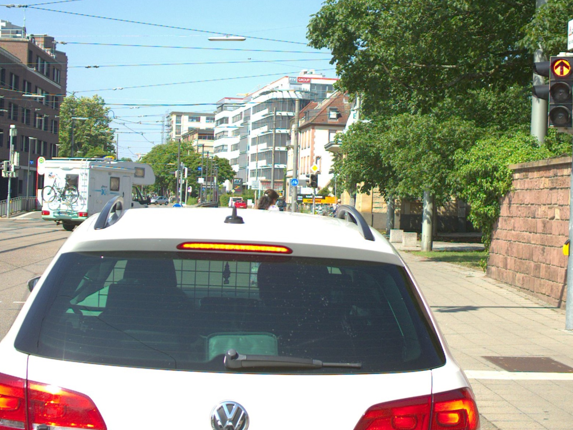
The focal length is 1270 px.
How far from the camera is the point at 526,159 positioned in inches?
851

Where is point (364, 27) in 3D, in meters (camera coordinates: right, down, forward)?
(1.69, -4.05, 27.50)

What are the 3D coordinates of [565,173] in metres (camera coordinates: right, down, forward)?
(4.06, -0.60, 18.49)

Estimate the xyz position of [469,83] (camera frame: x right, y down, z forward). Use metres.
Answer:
(4.17, -2.97, 28.95)

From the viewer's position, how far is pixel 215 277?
3878 millimetres

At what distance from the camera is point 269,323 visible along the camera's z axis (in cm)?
372

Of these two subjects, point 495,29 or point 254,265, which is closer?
point 254,265

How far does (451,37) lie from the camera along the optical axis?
26.0 m

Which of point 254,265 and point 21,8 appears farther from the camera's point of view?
point 21,8

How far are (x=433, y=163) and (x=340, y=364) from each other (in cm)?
3529

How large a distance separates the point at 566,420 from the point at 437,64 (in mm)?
21926

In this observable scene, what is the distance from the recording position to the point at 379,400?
369 centimetres

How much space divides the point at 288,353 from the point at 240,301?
0.23 meters

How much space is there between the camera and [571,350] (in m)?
12.9

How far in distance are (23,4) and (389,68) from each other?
808 cm

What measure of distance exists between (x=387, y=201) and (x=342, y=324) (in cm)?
5544

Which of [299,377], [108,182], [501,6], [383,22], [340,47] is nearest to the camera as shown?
[299,377]

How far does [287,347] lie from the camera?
371cm

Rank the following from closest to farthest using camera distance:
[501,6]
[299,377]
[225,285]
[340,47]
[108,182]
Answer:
[299,377] < [225,285] < [501,6] < [340,47] < [108,182]

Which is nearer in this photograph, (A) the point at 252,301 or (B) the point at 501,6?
(A) the point at 252,301

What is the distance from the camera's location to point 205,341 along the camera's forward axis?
3.85 meters

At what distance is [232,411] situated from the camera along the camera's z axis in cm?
359

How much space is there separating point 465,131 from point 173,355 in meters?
35.3
